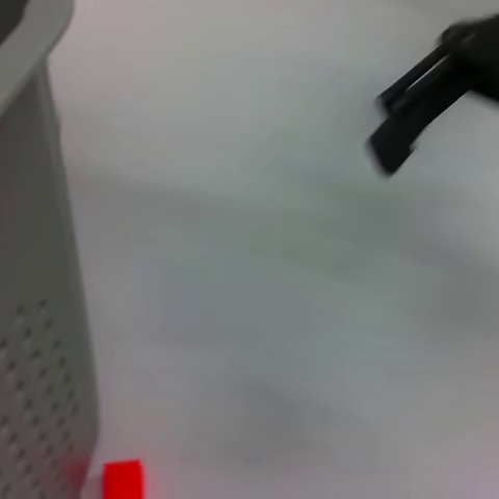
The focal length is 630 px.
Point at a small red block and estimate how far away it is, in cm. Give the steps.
Pixel: (124, 477)
Endpoints: (103, 479), (142, 479)
Span in pixels = 142 − 103 = 39 px
Actual span ≈ 1.6 cm
Distance from the camera = focal length × actual span / span in pixels = 630 × 1.6 / 39 = 25.8 cm
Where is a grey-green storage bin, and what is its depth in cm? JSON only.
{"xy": [15, 397], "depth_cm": 16.8}
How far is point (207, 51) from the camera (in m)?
0.487
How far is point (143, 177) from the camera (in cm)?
39.0
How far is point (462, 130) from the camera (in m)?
0.445
